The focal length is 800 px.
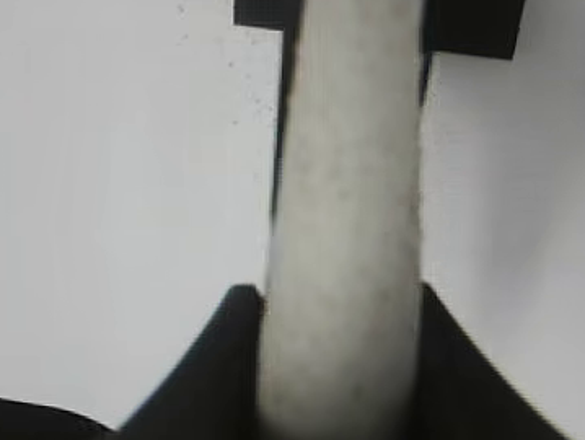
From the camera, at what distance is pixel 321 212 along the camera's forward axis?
93 mm

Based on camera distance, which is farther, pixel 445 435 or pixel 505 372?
pixel 505 372

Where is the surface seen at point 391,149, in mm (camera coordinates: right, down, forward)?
(12, -9, 95)

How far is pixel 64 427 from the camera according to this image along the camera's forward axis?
1.052ft

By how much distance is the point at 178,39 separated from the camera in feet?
0.783

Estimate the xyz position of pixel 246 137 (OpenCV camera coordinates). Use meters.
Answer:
(-0.014, -0.026, 0.251)

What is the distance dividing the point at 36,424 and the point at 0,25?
0.158 m

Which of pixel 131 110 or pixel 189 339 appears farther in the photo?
pixel 189 339

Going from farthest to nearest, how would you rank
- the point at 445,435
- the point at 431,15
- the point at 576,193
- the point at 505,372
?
1. the point at 505,372
2. the point at 576,193
3. the point at 431,15
4. the point at 445,435

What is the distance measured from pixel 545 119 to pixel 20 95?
162 mm

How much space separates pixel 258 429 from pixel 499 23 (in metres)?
0.159

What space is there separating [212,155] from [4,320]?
0.107 m

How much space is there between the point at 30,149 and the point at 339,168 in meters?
0.194

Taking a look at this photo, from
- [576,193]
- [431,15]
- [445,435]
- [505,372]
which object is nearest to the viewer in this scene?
[445,435]

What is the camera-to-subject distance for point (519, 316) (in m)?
0.270

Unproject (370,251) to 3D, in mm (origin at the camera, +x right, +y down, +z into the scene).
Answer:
(9, 4, 91)

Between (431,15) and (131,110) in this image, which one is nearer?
(431,15)

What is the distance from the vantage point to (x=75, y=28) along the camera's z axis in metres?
0.241

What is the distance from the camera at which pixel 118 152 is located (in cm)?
26.0

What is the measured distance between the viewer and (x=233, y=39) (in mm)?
236

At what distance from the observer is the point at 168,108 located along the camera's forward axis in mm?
250

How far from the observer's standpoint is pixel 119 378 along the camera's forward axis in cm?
30.8

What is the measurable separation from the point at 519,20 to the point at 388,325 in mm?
151
